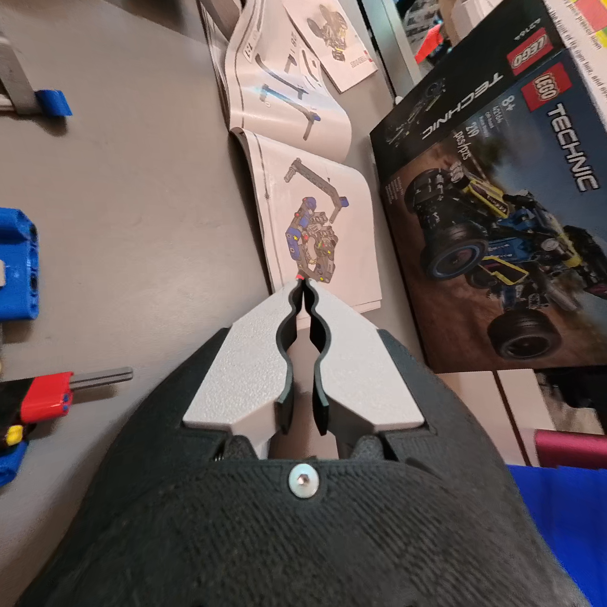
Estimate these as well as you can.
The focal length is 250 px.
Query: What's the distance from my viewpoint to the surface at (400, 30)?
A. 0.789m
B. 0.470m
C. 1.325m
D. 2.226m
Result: B
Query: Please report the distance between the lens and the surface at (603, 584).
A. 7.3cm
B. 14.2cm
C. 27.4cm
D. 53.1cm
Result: B
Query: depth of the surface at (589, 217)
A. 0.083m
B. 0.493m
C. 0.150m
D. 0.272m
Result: C
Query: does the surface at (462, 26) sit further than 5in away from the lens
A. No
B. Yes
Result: B
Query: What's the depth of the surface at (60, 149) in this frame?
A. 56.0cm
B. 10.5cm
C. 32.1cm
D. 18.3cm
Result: B
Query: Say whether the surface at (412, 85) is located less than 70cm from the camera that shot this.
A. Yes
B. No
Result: A
